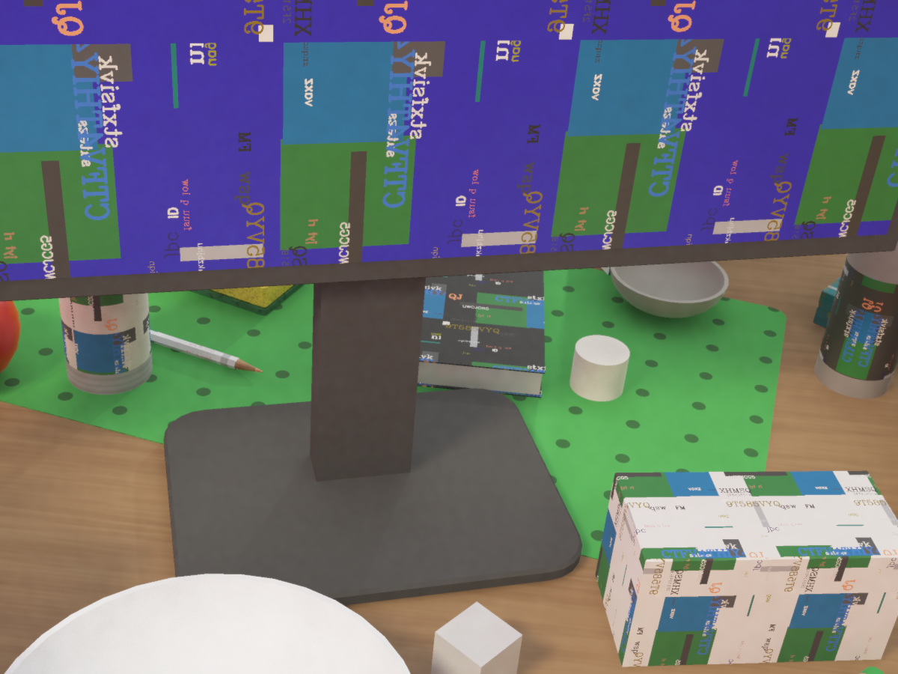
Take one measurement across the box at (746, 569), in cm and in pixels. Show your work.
Physical span ≈ 9.6 cm
Edges: (745, 472), (747, 663)
Span in pixels = √((747 − 745)² + (663 − 472)²) = 191 px
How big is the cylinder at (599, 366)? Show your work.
Physical span ≈ 4.4 cm
Edges: (593, 400), (605, 336)
Span in pixels = √((605 − 593)² + (400 − 336)²) = 65 px
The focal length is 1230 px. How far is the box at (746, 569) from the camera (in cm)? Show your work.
Distance = focal length × physical span ÷ span in pixels = 1230 × 9.6 ÷ 191 = 61.8 cm
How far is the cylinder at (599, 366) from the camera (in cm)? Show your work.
Distance = focal length × physical span ÷ span in pixels = 1230 × 4.4 ÷ 65 = 83.3 cm
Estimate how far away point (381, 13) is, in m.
0.549
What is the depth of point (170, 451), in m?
0.713
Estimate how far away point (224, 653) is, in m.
0.575
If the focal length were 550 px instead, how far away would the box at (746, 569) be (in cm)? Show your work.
Distance = focal length × physical span ÷ span in pixels = 550 × 9.6 ÷ 191 = 27.6 cm
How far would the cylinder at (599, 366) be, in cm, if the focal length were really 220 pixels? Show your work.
Distance = focal length × physical span ÷ span in pixels = 220 × 4.4 ÷ 65 = 14.9 cm
